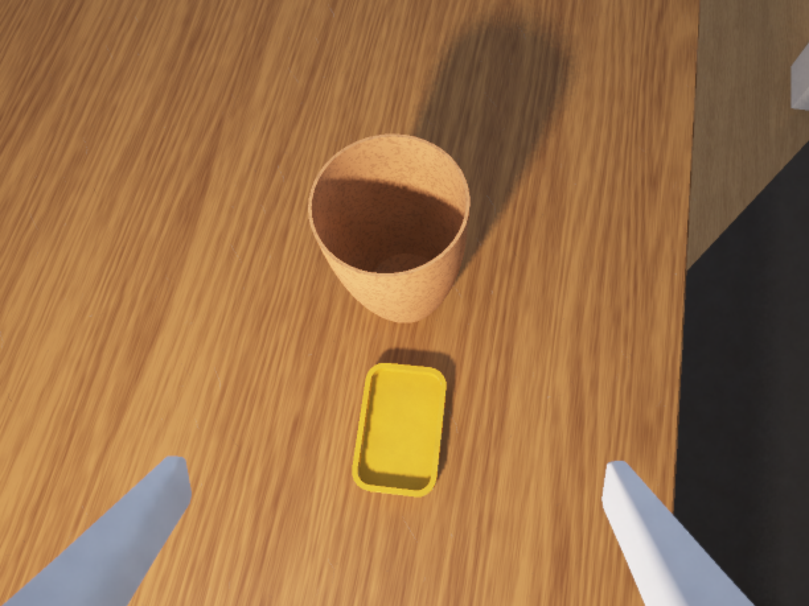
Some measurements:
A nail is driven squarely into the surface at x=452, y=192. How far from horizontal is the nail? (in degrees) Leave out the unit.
2
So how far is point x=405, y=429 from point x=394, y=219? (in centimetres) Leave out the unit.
16.2
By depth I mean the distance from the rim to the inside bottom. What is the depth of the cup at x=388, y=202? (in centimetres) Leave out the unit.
13.5
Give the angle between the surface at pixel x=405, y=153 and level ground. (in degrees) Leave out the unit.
89
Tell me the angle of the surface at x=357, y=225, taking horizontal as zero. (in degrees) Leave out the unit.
82
